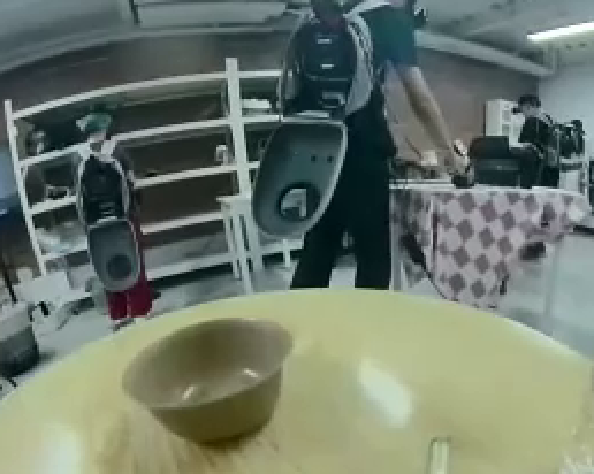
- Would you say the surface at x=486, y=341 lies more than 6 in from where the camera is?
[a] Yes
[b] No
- a
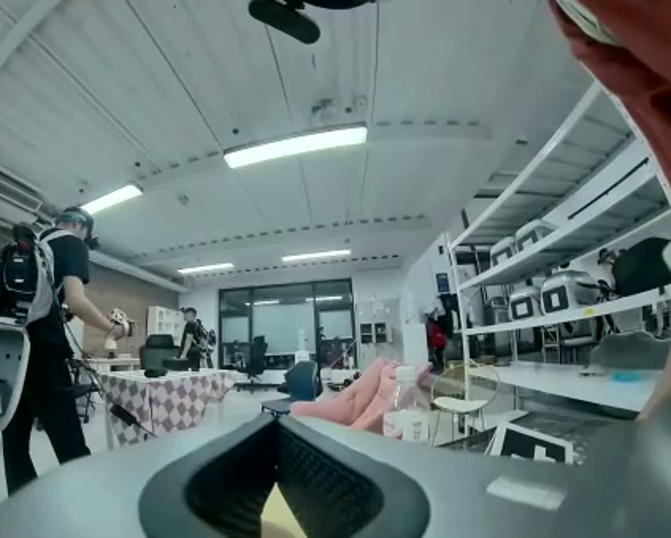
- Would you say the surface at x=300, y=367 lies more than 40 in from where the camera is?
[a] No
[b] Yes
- b
